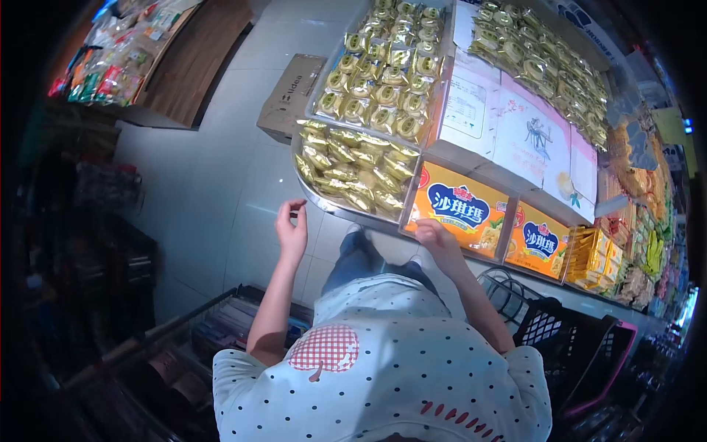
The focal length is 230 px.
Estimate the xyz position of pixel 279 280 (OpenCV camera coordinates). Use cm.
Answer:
(-14.4, 9.1, 38.9)

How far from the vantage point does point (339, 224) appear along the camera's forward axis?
5.837 ft

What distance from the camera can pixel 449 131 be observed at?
40.1cm

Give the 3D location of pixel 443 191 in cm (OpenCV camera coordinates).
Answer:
(20.1, -9.2, 51.0)

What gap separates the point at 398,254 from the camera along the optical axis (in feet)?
4.58

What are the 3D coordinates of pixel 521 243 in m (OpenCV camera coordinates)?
(0.455, 0.037, 0.518)

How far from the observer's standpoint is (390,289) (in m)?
0.38

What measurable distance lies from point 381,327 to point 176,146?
6.056 feet

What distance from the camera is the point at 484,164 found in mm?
445

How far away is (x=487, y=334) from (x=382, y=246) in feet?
3.56

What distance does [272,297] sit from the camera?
383 mm

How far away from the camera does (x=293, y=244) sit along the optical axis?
0.40 meters

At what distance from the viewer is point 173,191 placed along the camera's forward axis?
4.172 feet

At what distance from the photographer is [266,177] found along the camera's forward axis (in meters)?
1.40
